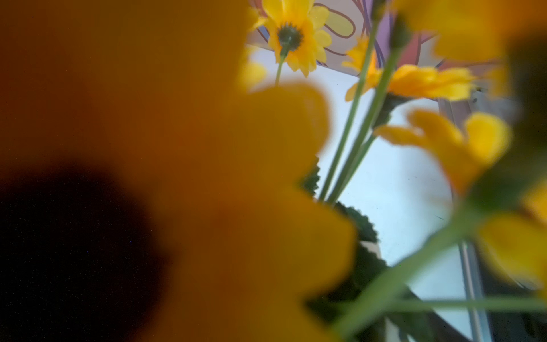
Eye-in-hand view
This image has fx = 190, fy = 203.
Operator: How distant is the spot at pixel (x=387, y=215) from the spot at pixel (x=467, y=265)?
A. 53 cm
B. 27 cm
C. 7 cm
D. 14 cm
Robot: C.
Operator: Work out how far the spot at pixel (x=207, y=275) is from the camera's viewpoint.
A. 3 cm
B. 2 cm
Robot: A.
Operator: Which of these is closer to the viewer: the spot at pixel (x=464, y=278) or the spot at pixel (x=222, y=279)?
A. the spot at pixel (x=464, y=278)
B. the spot at pixel (x=222, y=279)
Robot: B.
Operator: The spot at pixel (x=351, y=17) is how far from the camera?
A. 52 cm
B. 78 cm
C. 23 cm
D. 34 cm
Robot: D.
Operator: what depth is the spot at pixel (x=467, y=265) at
A. 7 cm
B. 16 cm
C. 35 cm
Robot: B.
Operator: Guess how far the spot at pixel (x=384, y=244) is from the lens.
A. 16 cm
B. 8 cm
Robot: A.
Operator: What's the depth of the spot at pixel (x=387, y=215) in this frame?
A. 38 cm
B. 18 cm
C. 82 cm
D. 8 cm
Robot: B.
